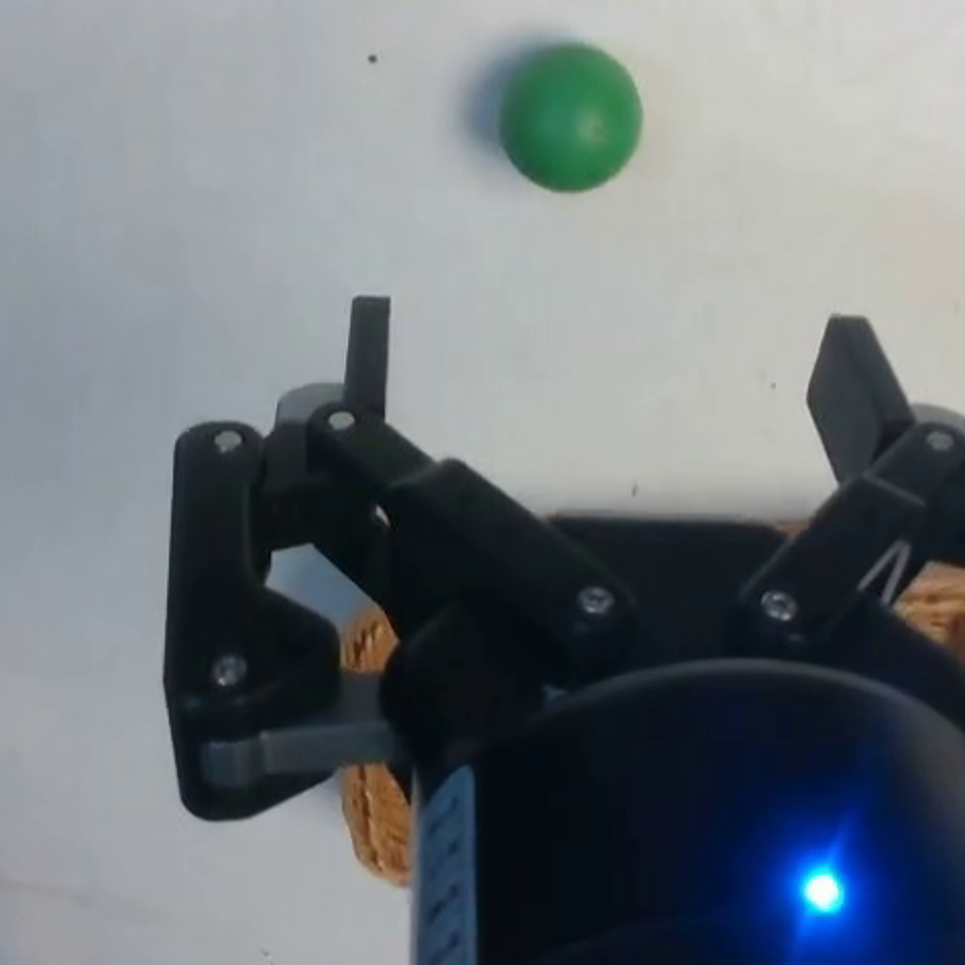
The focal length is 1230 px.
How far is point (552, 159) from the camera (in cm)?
37.2
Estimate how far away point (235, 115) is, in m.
0.400
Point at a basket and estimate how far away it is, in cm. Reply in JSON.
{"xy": [377, 815], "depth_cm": 54.2}
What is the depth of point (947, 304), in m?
0.455
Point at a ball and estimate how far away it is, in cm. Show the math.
Pixel: (571, 119)
Edges: (499, 118), (642, 118)
Apparent size = 642 - 499 = 143 px
Real size ~ 4.3 cm
Distance = focal length * real size / apparent size = 1230 * 4.3 / 143 = 37.0 cm
